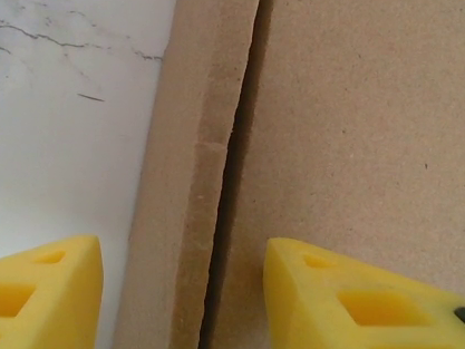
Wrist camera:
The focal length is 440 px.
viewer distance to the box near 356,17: 4 inches
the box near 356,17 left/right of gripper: Right
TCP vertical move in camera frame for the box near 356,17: Up
